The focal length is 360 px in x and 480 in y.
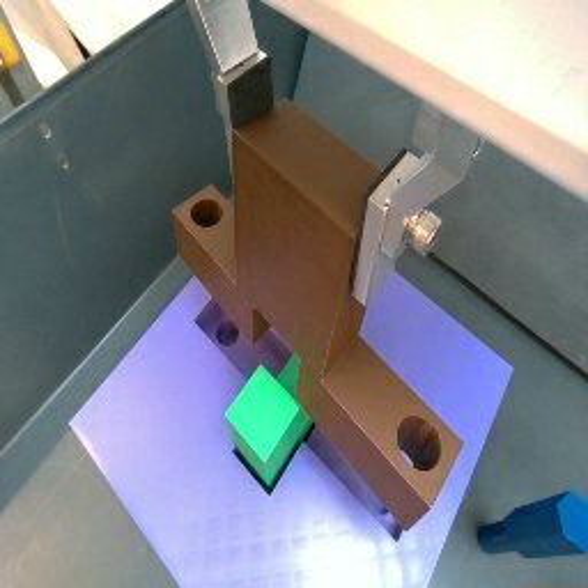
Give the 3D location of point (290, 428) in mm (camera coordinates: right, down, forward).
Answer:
(2, 57, 202)

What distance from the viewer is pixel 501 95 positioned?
62 millimetres

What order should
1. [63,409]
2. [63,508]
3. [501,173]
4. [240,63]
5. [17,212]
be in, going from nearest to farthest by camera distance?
1. [240,63]
2. [17,212]
3. [63,508]
4. [63,409]
5. [501,173]

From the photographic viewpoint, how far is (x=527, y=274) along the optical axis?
326 millimetres

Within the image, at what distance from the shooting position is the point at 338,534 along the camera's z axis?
0.222 m

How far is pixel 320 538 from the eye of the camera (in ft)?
0.726

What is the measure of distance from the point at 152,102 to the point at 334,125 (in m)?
0.191

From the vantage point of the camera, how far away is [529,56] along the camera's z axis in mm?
60

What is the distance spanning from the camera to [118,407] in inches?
9.89

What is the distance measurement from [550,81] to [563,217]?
317 millimetres

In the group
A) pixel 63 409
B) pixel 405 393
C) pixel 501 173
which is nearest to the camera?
pixel 405 393

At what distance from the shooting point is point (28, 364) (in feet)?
0.933

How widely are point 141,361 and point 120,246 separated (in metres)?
0.096

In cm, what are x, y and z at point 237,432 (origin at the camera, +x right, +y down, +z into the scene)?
(-2.8, 5.8, 19.8)

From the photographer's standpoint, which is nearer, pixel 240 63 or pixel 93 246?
pixel 240 63

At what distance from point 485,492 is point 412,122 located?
260mm

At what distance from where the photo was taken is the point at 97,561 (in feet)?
0.852

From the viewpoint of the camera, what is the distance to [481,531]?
0.266 meters

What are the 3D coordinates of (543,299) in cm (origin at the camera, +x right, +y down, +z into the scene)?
(23.2, 0.4, 32.2)

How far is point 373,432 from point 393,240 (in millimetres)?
76

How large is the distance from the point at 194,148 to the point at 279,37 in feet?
0.424

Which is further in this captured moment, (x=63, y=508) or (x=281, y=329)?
(x=63, y=508)

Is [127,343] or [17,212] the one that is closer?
[17,212]
